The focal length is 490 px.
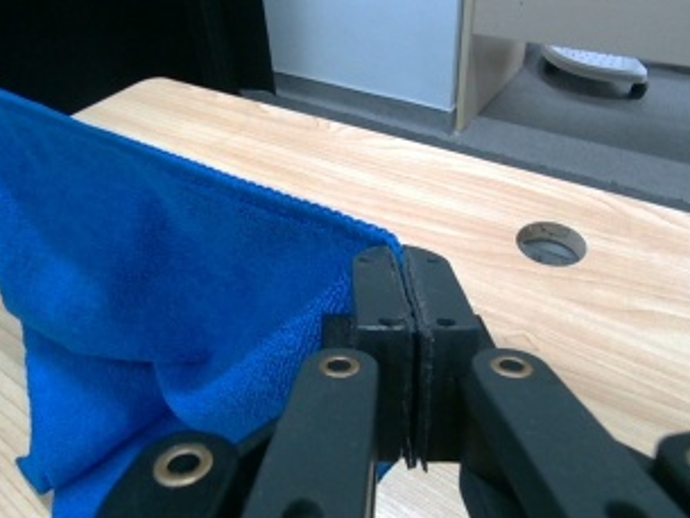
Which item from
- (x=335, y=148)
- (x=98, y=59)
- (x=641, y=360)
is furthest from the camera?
(x=98, y=59)

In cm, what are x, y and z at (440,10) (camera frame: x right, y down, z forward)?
(27.4, -71.7, 139.9)

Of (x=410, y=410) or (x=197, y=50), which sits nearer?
(x=410, y=410)

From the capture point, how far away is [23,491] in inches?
10.15

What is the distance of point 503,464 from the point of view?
5.7cm

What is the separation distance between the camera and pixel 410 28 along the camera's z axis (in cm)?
148.6

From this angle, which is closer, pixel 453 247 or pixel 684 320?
pixel 684 320

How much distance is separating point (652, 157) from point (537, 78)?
1.962 feet

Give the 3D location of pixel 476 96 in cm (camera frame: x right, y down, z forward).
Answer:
(43.2, -53.6, 160.2)

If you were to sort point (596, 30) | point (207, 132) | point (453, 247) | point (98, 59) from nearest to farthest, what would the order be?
point (453, 247)
point (207, 132)
point (596, 30)
point (98, 59)

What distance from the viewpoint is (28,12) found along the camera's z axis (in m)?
1.252

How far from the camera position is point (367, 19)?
1553 millimetres

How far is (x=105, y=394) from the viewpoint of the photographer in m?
0.247

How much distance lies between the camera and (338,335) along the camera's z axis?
89 mm

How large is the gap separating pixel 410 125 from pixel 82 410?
5.034 ft

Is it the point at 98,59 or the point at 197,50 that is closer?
the point at 98,59

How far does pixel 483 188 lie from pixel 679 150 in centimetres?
135.9

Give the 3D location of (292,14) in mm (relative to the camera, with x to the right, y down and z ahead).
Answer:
(-182, -857, 1713)

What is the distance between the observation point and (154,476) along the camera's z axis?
5.3 cm

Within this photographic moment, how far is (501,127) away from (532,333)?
1.436 m

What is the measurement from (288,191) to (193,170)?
286 millimetres

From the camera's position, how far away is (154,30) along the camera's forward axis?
1.545 meters

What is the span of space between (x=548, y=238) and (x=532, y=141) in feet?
4.216
